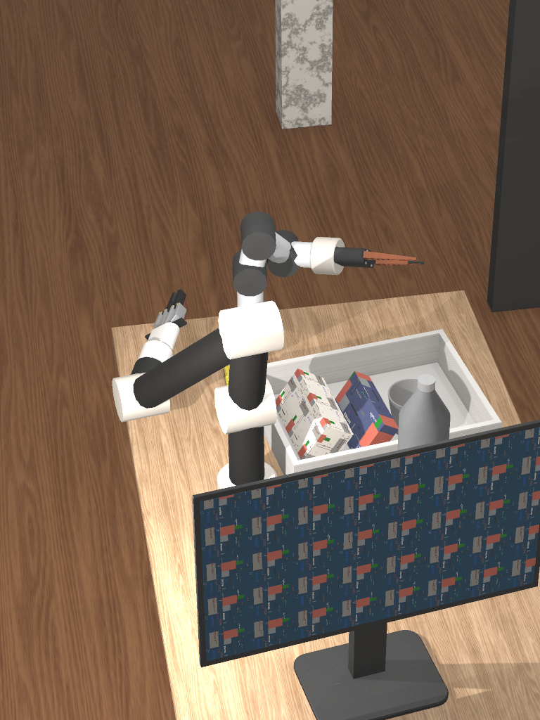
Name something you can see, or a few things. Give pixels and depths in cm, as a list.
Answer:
- monitor (367, 562): 286.6 cm

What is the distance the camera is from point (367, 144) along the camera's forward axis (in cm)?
591.2

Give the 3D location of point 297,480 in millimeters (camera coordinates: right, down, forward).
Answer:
(40, 175, 2719)

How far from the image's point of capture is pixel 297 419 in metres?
3.467

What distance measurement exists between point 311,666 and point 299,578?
273 millimetres

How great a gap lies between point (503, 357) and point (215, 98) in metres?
1.617

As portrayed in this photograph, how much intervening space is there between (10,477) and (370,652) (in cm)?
185.4

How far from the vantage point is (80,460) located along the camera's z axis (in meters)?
4.713

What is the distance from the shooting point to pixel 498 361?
5.022 metres

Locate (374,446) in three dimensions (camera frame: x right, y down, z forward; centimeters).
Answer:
(18.9, 15.6, 339.1)

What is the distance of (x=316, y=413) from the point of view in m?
3.420

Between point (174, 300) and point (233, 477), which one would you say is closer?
point (233, 477)

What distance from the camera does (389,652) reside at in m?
3.078

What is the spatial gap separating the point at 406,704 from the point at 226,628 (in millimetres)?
344

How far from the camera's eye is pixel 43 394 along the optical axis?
16.168 feet

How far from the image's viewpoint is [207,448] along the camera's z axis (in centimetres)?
350.7

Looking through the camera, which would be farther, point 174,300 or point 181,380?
point 174,300

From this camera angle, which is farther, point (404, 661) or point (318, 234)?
point (318, 234)
